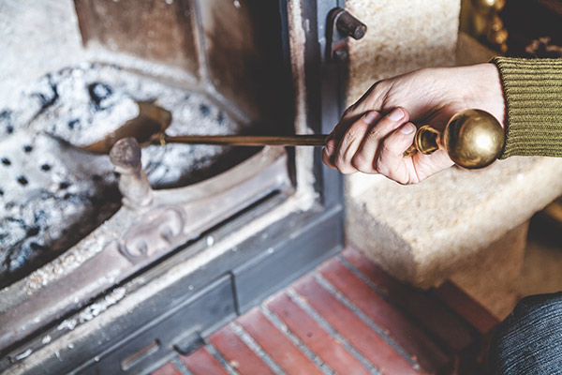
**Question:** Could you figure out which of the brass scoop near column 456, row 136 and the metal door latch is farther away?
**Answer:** The metal door latch

